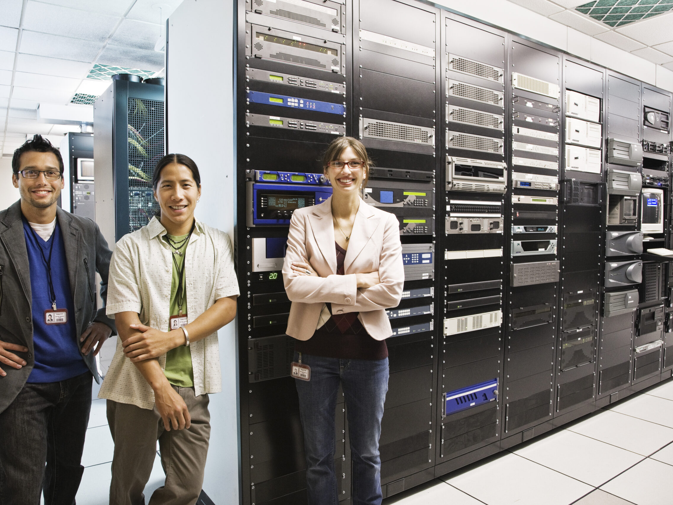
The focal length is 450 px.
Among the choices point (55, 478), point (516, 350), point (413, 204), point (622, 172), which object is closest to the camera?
point (55, 478)

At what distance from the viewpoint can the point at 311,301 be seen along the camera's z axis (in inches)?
69.9

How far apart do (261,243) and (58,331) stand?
0.86 metres

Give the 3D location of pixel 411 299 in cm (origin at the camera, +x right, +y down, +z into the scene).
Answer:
(41, 26, 249)

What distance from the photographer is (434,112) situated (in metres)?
2.59

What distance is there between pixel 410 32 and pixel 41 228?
2.06m

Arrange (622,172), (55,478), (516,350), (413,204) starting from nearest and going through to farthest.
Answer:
1. (55,478)
2. (413,204)
3. (516,350)
4. (622,172)

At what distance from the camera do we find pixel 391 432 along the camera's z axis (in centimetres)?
242

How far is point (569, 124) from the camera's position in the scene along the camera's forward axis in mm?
3385

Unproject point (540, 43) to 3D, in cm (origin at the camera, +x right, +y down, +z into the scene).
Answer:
(141, -145, 316)

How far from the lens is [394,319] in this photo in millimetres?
2416

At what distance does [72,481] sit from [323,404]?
1.07m

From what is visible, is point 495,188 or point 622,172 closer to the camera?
point 495,188

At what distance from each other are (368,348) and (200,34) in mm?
1743

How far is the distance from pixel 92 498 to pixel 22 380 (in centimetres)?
119

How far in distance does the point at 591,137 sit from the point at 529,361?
1.82m

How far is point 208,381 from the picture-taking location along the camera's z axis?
5.72 ft

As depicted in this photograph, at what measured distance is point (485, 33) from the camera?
2825 millimetres

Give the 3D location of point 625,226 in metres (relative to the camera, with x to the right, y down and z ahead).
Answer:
(2.45, -0.22, 3.88)

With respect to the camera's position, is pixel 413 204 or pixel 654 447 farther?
pixel 654 447

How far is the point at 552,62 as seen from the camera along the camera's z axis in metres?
3.26

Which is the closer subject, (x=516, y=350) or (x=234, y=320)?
(x=234, y=320)

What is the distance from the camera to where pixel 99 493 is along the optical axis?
242 centimetres
